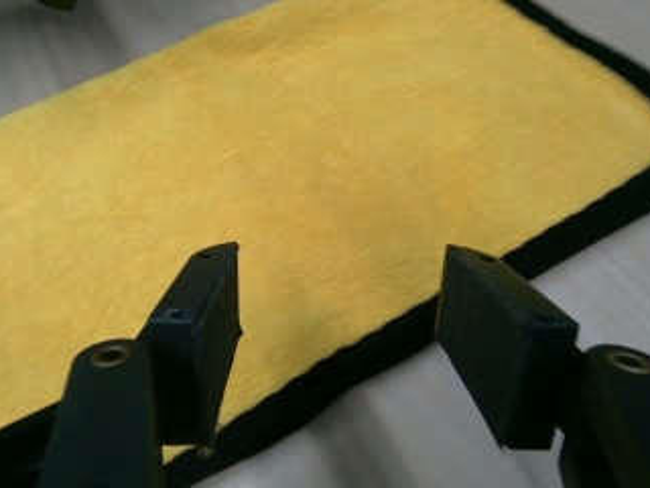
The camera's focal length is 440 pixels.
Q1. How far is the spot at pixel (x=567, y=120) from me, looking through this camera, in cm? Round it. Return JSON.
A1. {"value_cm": 20}

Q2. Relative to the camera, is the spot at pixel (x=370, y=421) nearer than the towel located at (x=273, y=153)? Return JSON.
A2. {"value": true}

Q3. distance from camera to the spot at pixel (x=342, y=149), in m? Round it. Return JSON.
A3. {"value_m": 0.19}

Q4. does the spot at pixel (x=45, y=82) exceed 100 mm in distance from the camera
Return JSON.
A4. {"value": true}

